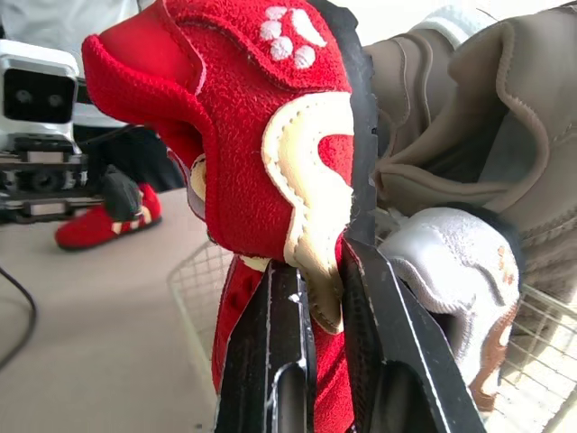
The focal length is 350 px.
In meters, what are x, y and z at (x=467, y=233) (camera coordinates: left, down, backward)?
(-0.074, 0.006, -0.142)

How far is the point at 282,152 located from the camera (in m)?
0.080

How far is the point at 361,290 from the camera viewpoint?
71mm

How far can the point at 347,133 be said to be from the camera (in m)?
0.087

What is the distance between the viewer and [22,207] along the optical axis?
23.8cm

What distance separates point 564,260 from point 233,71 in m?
0.169

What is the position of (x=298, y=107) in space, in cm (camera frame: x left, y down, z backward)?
(-0.3, -2.6, -8.1)

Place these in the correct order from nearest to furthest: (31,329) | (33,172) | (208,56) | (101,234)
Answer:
(208,56), (33,172), (31,329), (101,234)

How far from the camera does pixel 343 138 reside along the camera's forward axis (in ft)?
0.283

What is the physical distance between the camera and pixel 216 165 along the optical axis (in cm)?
8.3

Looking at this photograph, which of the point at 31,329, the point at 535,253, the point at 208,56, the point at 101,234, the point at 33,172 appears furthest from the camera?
the point at 101,234

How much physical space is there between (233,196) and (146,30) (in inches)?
1.83

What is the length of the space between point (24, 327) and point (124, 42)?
42.0 centimetres

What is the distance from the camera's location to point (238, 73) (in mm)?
81

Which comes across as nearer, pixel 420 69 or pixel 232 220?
pixel 232 220

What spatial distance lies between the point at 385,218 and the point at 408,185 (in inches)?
0.89

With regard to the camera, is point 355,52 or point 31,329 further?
point 31,329

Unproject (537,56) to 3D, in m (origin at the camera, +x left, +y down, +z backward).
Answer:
(-0.098, -0.063, -0.134)

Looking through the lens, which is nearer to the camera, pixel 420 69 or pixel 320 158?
pixel 320 158

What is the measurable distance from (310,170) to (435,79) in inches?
6.38

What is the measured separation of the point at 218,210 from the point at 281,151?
0.021 metres

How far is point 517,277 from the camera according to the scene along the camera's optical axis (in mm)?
145

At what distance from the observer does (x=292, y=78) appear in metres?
0.081
